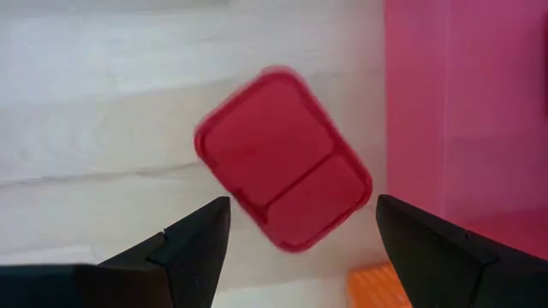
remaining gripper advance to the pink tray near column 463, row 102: 91mm.
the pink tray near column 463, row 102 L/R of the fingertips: Right.
